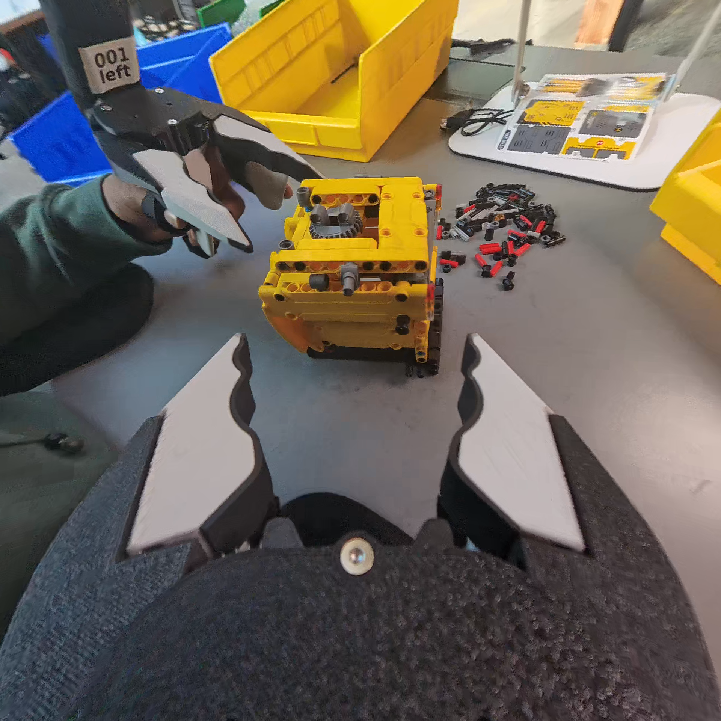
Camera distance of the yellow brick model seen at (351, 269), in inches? 5.4in
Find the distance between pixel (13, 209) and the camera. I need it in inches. 10.5in
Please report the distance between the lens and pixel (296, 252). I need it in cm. 15.1cm
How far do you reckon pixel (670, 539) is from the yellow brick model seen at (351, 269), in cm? 20.8cm
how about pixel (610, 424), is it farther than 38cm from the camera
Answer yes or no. no
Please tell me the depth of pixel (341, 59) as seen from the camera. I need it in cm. 51.8cm
